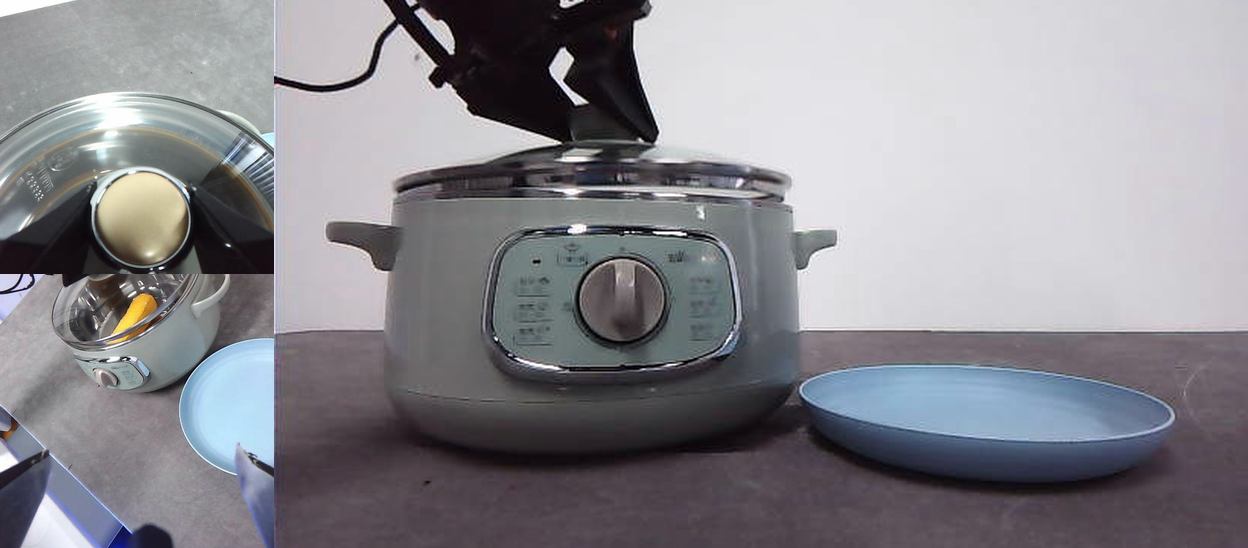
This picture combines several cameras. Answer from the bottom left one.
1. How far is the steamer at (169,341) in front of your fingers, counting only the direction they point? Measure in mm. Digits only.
241
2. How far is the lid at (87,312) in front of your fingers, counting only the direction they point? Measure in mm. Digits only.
381
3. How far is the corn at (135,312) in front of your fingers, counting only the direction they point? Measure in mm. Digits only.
337
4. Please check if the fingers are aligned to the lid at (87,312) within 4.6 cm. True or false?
false
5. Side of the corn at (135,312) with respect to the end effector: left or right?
left
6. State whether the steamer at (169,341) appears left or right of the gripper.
right
